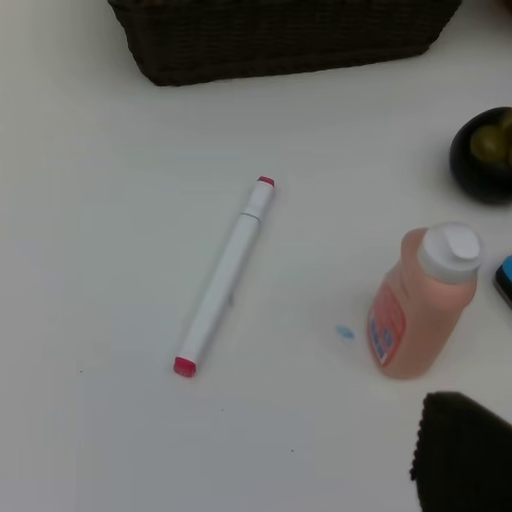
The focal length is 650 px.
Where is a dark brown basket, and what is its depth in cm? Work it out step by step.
Position in the image: (285, 48)
Opposite edges: (128, 43), (432, 43)
Size in pixels = 432 - 128 = 304 px
Actual size ~ 23.3 cm
Depth = focal length * actual size / size in pixels = 650 * 23.3 / 304 = 49.8 cm
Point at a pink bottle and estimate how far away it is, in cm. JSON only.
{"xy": [417, 309], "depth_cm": 32.0}
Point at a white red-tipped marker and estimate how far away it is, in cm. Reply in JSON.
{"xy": [227, 277], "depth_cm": 39.4}
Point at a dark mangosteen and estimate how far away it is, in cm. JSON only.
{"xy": [488, 153], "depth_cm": 41.2}
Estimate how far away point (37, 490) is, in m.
0.332
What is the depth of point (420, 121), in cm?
48.0
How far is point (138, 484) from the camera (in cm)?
33.3
